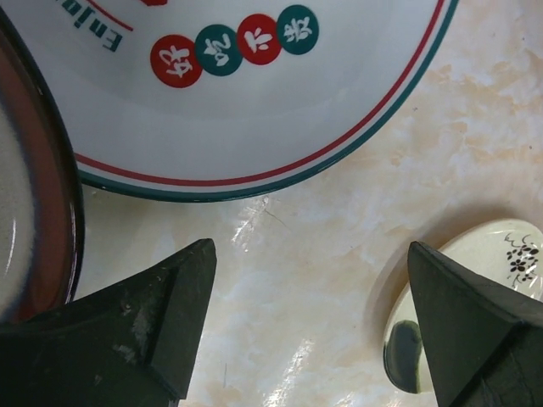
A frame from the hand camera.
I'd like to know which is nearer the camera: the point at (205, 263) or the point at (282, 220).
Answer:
The point at (205, 263)
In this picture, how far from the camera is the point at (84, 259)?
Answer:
About 0.165 metres
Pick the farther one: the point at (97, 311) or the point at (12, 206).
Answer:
The point at (12, 206)
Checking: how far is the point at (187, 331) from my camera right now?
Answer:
About 0.119 metres
